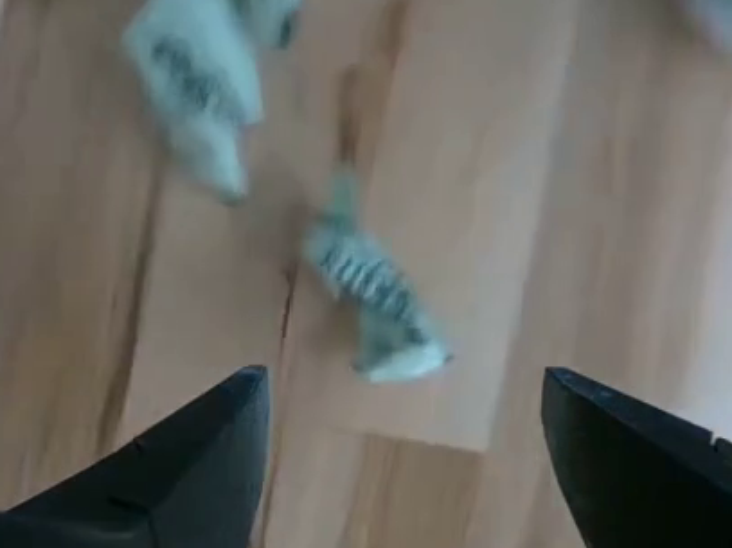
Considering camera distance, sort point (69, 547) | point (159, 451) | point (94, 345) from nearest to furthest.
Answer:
point (69, 547), point (159, 451), point (94, 345)

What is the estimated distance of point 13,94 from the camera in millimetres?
126

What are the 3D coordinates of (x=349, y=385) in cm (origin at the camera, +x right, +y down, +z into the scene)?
(-0.4, 2.7, 13.9)

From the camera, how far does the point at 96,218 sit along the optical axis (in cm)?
12.8

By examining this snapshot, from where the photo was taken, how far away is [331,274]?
0.424ft

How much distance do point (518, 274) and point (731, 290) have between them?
0.06m

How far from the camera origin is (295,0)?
139 millimetres

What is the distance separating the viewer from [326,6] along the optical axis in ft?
0.46

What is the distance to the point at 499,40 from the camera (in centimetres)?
15.0

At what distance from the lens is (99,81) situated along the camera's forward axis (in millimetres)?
129

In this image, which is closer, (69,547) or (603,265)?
(69,547)

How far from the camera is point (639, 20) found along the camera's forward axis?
15.9 cm

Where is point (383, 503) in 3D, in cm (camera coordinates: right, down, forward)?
(0.4, 5.6, 14.0)

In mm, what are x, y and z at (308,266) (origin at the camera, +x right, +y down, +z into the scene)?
(-14, -2, 138)

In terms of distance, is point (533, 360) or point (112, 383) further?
point (533, 360)

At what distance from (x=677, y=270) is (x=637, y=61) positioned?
0.06 metres

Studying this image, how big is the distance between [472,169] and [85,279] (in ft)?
0.31

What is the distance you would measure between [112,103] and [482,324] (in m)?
0.10

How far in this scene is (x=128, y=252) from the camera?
0.13 metres

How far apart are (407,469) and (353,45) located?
104 mm

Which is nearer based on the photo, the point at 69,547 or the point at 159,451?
the point at 69,547

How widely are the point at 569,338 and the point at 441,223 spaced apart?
45 millimetres

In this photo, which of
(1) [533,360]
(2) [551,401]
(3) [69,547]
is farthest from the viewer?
(1) [533,360]
